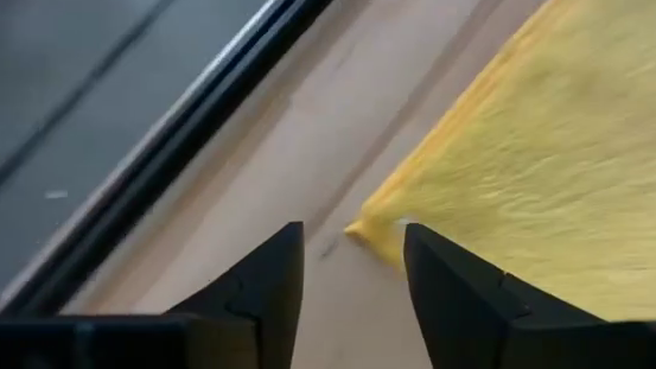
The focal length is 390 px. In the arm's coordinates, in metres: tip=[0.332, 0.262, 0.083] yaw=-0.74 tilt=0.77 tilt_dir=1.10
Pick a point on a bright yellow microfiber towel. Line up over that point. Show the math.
Bright yellow microfiber towel: pixel (552, 176)
Spot straight below the gripper: (393, 280)
Error right in the image ≈ 0.079 m
Error up in the image ≈ 0.045 m
Image right, in the arm's axes = (cos(yaw), sin(yaw)) = (cos(-0.74), sin(-0.74)) = (0.738, -0.674)
Image up, in the arm's axes = (-sin(yaw), cos(yaw)) = (0.674, 0.738)
Move = error right × image right + error up × image up = 0.079 × (0.738, -0.674) + 0.045 × (0.674, 0.738) = (0.089, -0.020) m
Target = tip + move = (0.332, 0.262) + (0.089, -0.020) = (0.421, 0.242) m
Length of the move = √(0.089² + (-0.020)²) = 0.091 m
Lined up before moving (within 0.02 m)? 0.091 ≥ 0.02, so no
